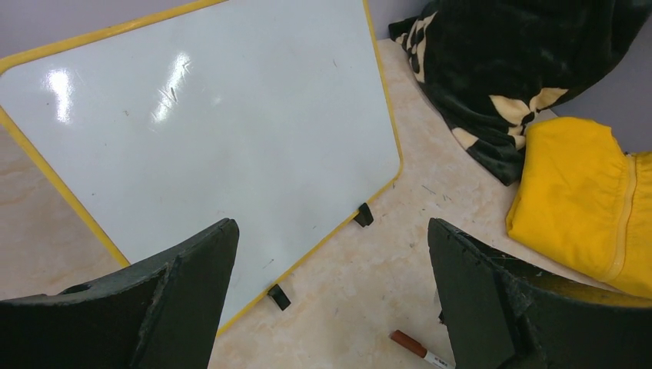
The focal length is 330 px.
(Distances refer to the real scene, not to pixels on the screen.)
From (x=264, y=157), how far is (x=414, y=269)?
0.244 m

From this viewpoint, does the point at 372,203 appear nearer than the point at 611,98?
Yes

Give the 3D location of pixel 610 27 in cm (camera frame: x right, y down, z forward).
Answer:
(38.2, -21.5, 44.9)

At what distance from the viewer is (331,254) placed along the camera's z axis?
0.428m

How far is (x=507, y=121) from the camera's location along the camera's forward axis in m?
0.559

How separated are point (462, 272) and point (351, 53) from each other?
325mm

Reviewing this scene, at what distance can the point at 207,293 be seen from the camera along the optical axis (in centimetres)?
11.3

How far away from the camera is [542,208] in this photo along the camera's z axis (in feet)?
1.558

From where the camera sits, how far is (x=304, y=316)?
0.381m

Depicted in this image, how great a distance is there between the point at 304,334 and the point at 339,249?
11.2 centimetres

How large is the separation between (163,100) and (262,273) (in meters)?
0.195

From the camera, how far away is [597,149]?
0.532 metres

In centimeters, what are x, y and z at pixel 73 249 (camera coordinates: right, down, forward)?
(-30.4, 7.6, 38.6)

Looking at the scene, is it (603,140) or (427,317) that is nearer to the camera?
(427,317)

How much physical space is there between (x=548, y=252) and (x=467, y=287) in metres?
0.444

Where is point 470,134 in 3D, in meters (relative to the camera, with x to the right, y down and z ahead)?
(0.245, -0.088, 0.580)

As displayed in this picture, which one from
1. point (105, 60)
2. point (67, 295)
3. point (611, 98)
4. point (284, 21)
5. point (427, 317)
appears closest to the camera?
point (67, 295)

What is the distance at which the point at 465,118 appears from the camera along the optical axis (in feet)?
1.902

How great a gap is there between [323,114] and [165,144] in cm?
16.8

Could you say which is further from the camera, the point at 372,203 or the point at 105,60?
the point at 372,203

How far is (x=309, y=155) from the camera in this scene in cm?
36.9

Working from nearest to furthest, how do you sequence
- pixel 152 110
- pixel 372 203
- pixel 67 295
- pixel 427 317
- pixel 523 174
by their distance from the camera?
pixel 67 295 < pixel 152 110 < pixel 427 317 < pixel 372 203 < pixel 523 174

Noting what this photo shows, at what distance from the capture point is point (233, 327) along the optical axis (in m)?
0.363
